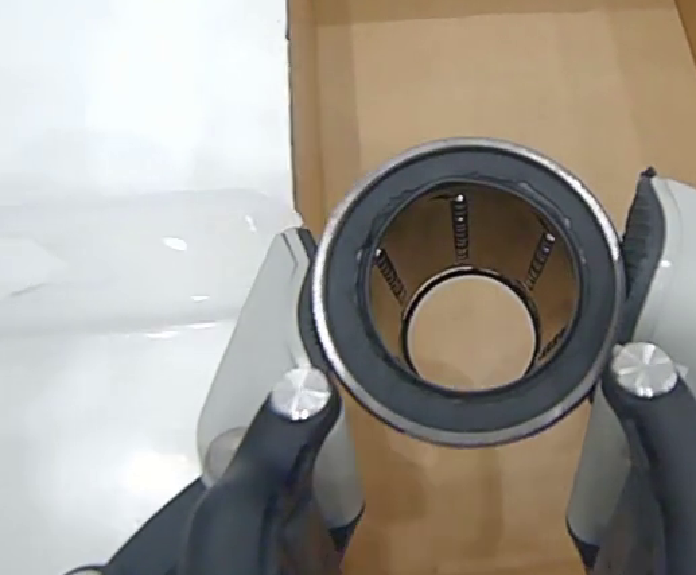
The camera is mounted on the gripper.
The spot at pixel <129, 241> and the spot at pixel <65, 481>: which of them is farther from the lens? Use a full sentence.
In this photo, of the spot at pixel <129, 241> and the spot at pixel <65, 481>, the more distant one is the spot at pixel <65, 481>.
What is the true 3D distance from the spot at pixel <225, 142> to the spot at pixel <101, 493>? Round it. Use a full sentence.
In the real scene, the spot at pixel <225, 142> and the spot at pixel <101, 493> are separated by 16 cm, point to point.
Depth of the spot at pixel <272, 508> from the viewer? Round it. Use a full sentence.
The camera is separated from the spot at pixel <272, 508> by 8 cm.
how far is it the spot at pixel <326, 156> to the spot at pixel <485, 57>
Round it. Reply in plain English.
Straight-line distance, the spot at pixel <326, 156> to the spot at pixel <485, 57>: 10 cm.
